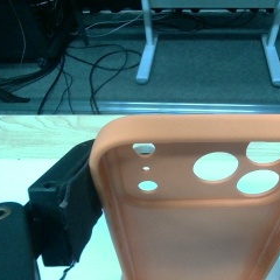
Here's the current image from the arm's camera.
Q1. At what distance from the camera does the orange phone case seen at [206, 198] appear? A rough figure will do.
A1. 88 millimetres

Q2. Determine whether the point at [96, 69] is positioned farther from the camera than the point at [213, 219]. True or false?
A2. True

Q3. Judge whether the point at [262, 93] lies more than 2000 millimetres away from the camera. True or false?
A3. False

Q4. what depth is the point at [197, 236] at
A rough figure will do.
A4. 100 millimetres

